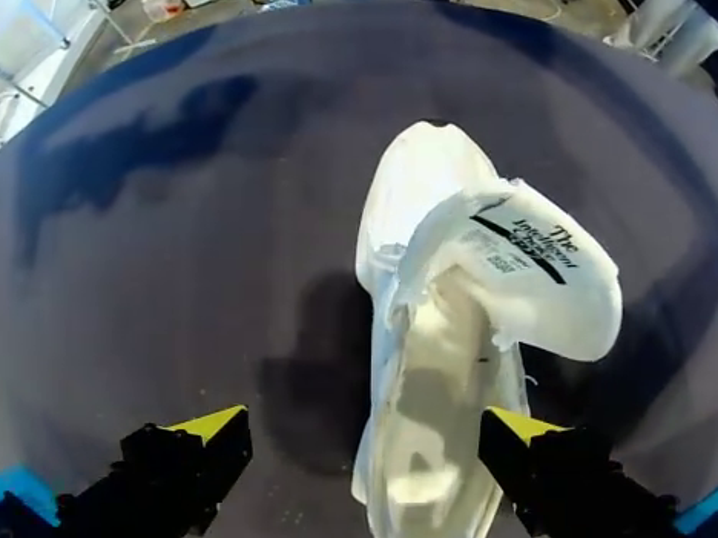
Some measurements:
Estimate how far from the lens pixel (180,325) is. Maybe 0.238 metres.
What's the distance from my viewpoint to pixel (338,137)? It's 0.253 metres away.
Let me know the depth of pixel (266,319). Depth: 0.234 metres.
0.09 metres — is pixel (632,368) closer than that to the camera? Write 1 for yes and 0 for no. 0
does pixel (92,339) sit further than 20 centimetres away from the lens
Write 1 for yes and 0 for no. 1
